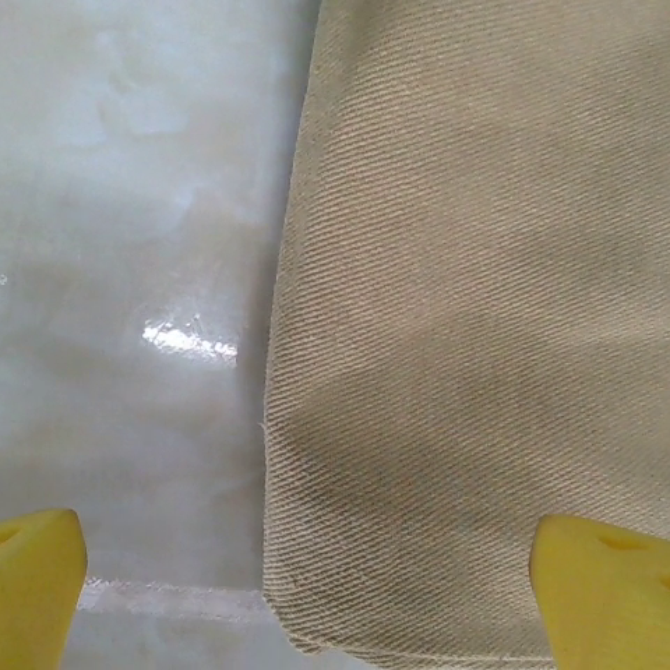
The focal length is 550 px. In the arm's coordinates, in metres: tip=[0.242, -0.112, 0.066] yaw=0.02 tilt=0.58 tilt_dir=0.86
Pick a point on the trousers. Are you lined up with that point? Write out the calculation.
Trousers: at (522, 279)
Spot straight below the gripper: (224, 465)
Gap right in the picture ≈ 0.070 m
Gap up in the picture ≈ 0.048 m
Picture right, in the arm's axes = (cos(yaw), sin(yaw)) = (cos(0.02), sin(0.02)) = (1.000, 0.020)
Picture up, in the arm's axes = (-sin(yaw), cos(yaw)) = (-0.020, 1.000)
Move = gap right × picture right + gap up × picture up = 0.070 × (1.000, 0.020) + 0.048 × (-0.020, 1.000) = (0.069, 0.049) m
Target = tip + move = (0.242, -0.112) + (0.069, 0.049) = (0.311, -0.063) m
Length of the move = √(0.069² + 0.049²) = 0.085 m
Lined up (within 0.02 m)? 0.085 ≥ 0.02, so no
